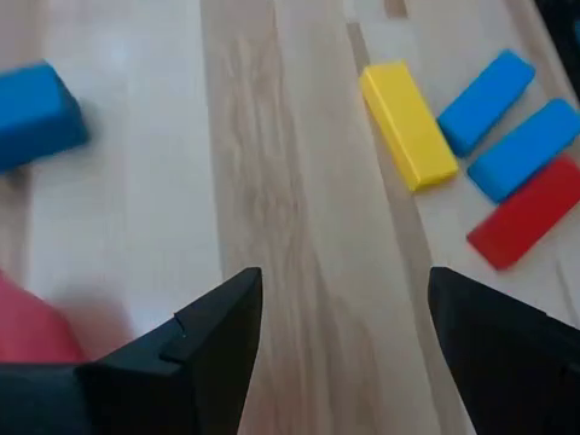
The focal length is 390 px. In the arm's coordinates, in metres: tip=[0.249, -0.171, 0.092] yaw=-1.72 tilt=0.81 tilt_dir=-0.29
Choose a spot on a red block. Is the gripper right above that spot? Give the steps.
Red block: pixel (526, 216)
Where the gripper would land: (306, 337)
Error right in the picture ≈ 0.110 m
Error up in the picture ≈ 0.057 m
Picture right, in the arm's axes = (cos(yaw), sin(yaw)) = (cos(-1.72), sin(-1.72)) = (-0.149, -0.989)
Picture up, in the arm's axes = (-sin(yaw), cos(yaw)) = (0.989, -0.149)
Move = error right * picture right + error up * picture up = 0.110 * (-0.149, -0.989) + 0.057 * (0.989, -0.149) = (0.040, -0.117) m
Goal = tip + move = (0.249, -0.171) + (0.040, -0.117) = (0.289, -0.288) m
Length of the move = sqrt(0.040^2 + (-0.117)^2) = 0.124 m
Lined up (within 0.02 m)? 0.124 >= 0.02, so no
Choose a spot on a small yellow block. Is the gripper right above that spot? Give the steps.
Small yellow block: pixel (421, 151)
Where the gripper would land: (306, 337)
Error right in the picture ≈ 0.057 m
Error up in the picture ≈ 0.091 m
Picture right, in the arm's axes = (cos(yaw), sin(yaw)) = (cos(-1.72), sin(-1.72)) = (-0.149, -0.989)
Picture up, in the arm's axes = (-sin(yaw), cos(yaw)) = (0.989, -0.149)
Move = error right * picture right + error up * picture up = 0.057 * (-0.149, -0.989) + 0.091 * (0.989, -0.149) = (0.082, -0.070) m
Goal = tip + move = (0.249, -0.171) + (0.082, -0.070) = (0.331, -0.241) m
Length of the move = sqrt(0.082^2 + (-0.070)^2) = 0.108 m
Lined up (within 0.02 m)? 0.108 >= 0.02, so no
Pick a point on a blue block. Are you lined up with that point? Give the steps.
Blue block: pixel (482, 103)
Where the gripper would land: (306, 337)
Error right in the picture ≈ 0.097 m
Error up in the picture ≈ 0.126 m
Picture right, in the arm's axes = (cos(yaw), sin(yaw)) = (cos(-1.72), sin(-1.72)) = (-0.149, -0.989)
Picture up, in the arm's axes = (-sin(yaw), cos(yaw)) = (0.989, -0.149)
Move = error right * picture right + error up * picture up = 0.097 * (-0.149, -0.989) + 0.126 * (0.989, -0.149) = (0.110, -0.115) m
Goal = tip + move = (0.249, -0.171) + (0.110, -0.115) = (0.359, -0.286) m
Length of the move = sqrt(0.110^2 + (-0.115)^2) = 0.159 m
Lined up (within 0.02 m)? 0.159 >= 0.02, so no
